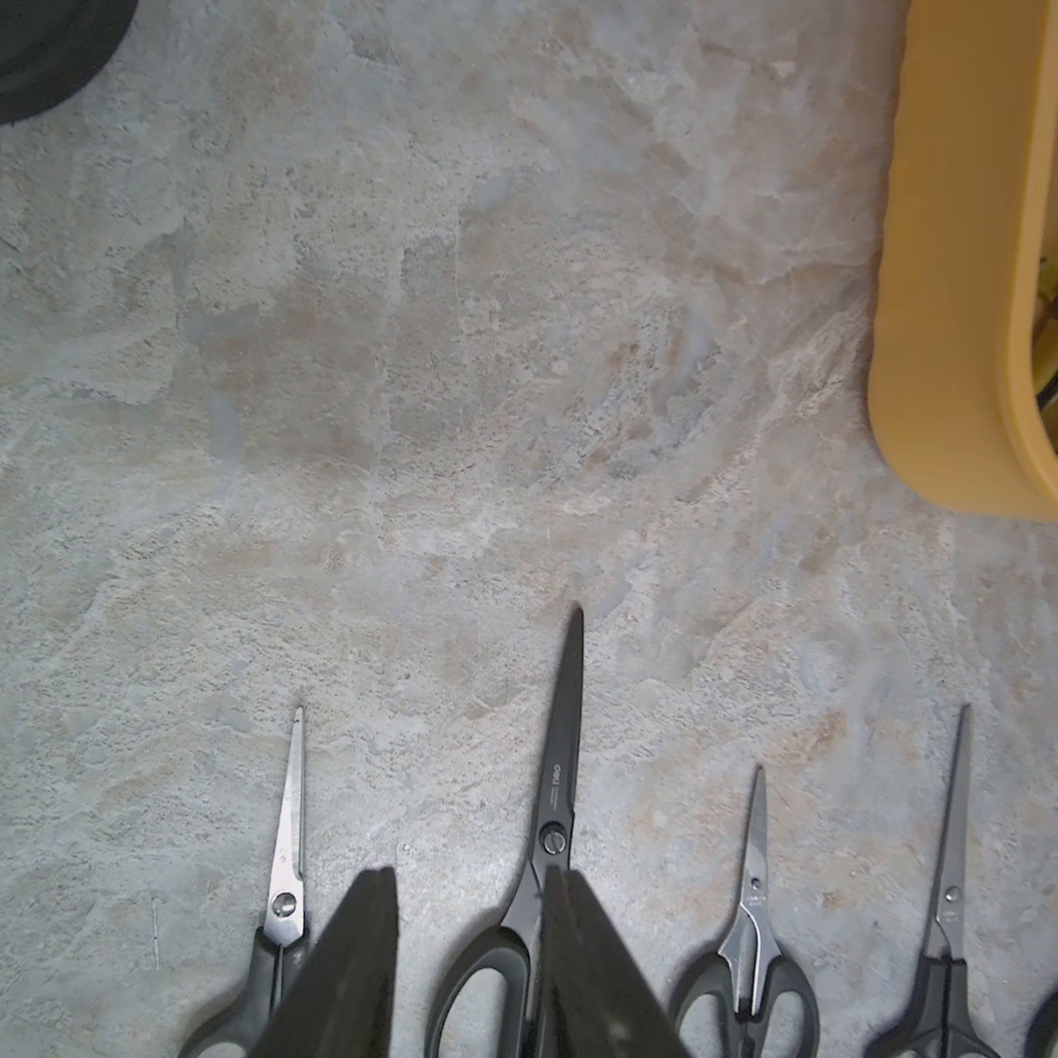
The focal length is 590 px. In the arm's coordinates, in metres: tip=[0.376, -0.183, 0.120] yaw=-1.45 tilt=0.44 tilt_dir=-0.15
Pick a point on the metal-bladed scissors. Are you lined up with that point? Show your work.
Metal-bladed scissors: at (747, 972)
Spot straight below the gripper: (444, 685)
Gap right in the picture ~ 0.111 m
Gap up in the picture ~ -0.104 m
Picture right, in the arm's axes = (cos(yaw), sin(yaw)) = (cos(-1.45), sin(-1.45)) = (0.121, -0.993)
Picture up, in the arm's axes = (-sin(yaw), cos(yaw)) = (0.993, 0.121)
Move = gap right * picture right + gap up * picture up = 0.111 * (0.121, -0.993) + (-0.104) * (0.993, 0.121) = (-0.090, -0.123) m
Goal = tip + move = (0.376, -0.183) + (-0.090, -0.123) = (0.286, -0.306) m
Distance to move = sqrt((-0.090)**2 + (-0.123)**2) = 0.152 m
Lined up (within 0.02 m)? 0.152 >= 0.02, so no
